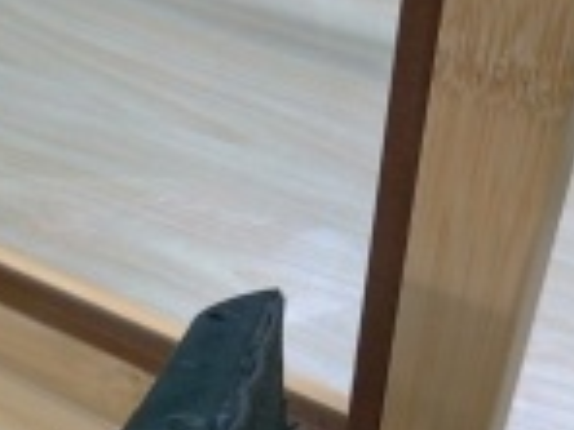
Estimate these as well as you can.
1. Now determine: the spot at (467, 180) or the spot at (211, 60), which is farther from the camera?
the spot at (211, 60)
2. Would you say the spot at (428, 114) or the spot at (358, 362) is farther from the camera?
the spot at (358, 362)
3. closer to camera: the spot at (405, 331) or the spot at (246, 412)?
the spot at (246, 412)
